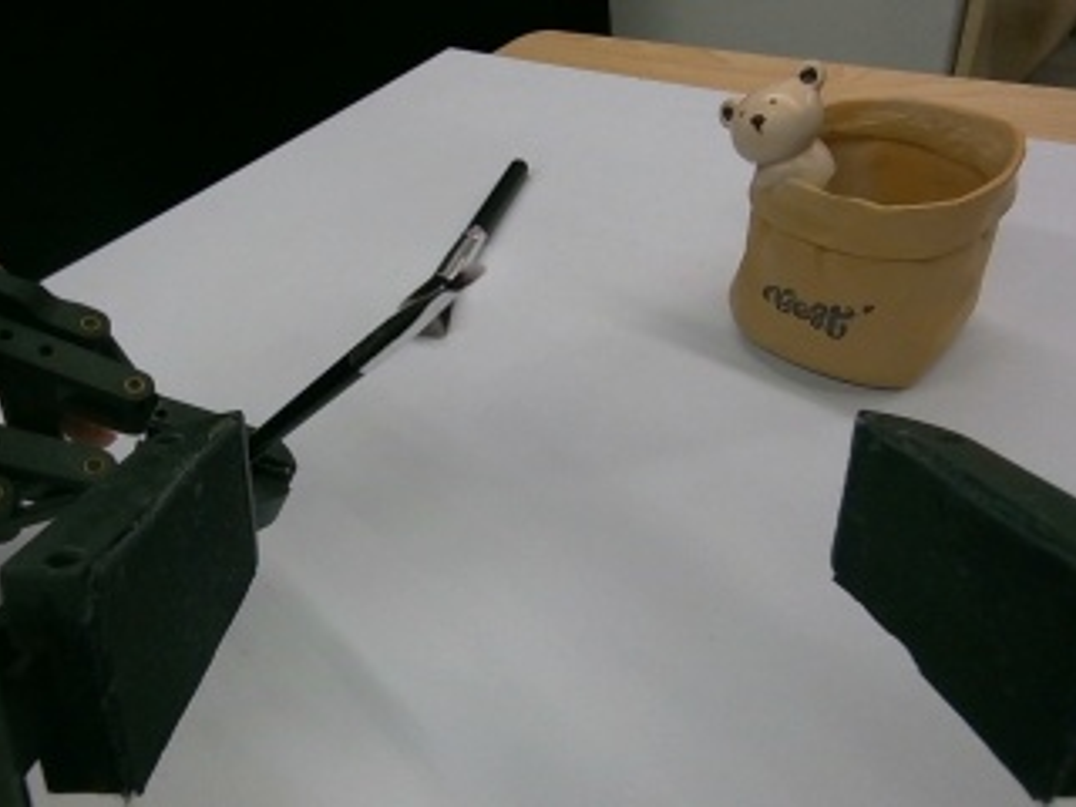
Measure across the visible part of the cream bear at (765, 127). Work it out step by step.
Physical size ≈ 2.7 cm
Opposite edges: (732, 130), (822, 123)
Size in the image = √((822 - 732)² + (130 - 123)²) = 90 px
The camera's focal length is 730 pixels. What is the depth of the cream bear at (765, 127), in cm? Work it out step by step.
Depth = focal length × physical size / size in the image = 730 × 2.7 / 90 = 21.9 cm
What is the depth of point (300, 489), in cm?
29.5
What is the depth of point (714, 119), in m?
0.432
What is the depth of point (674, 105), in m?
0.456
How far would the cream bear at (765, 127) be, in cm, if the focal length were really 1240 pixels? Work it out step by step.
Depth = focal length × physical size / size in the image = 1240 × 2.7 / 90 = 37.2 cm
